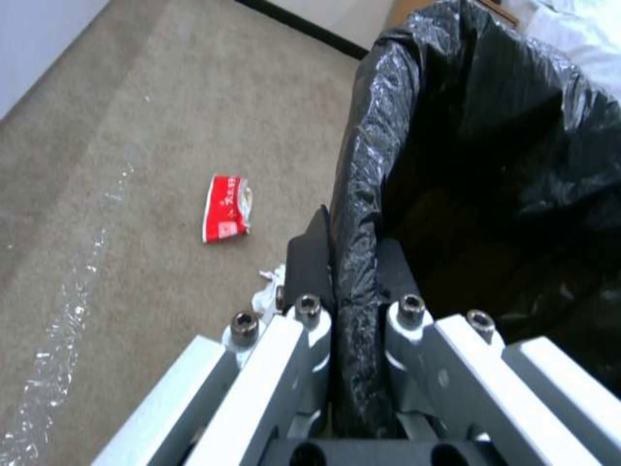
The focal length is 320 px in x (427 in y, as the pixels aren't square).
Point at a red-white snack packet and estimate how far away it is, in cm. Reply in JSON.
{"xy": [226, 207], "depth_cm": 68.2}
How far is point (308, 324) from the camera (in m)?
0.090
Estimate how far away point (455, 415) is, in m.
0.074
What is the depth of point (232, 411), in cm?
6.3
